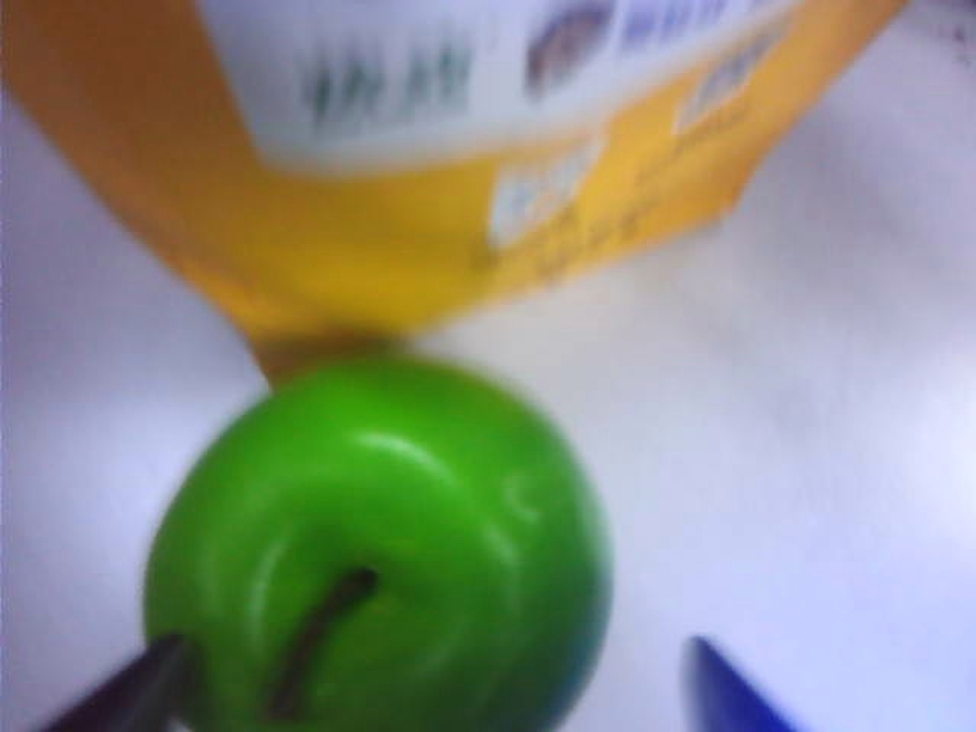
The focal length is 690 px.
How much approach distance remains between the fingertips and the green apple at pixel (382, 543) (m)? Use a full sentence.
In the pointing direction, the distance still to close between the jaws and the green apple at pixel (382, 543) is 0.006 m.
The green apple at pixel (382, 543): lateral and vertical shift needed to align the TCP (m)? Use a full sentence.
The alignment correction needed for the green apple at pixel (382, 543) in the end effector's frame is 0.007 m to the left and 0.013 m up.
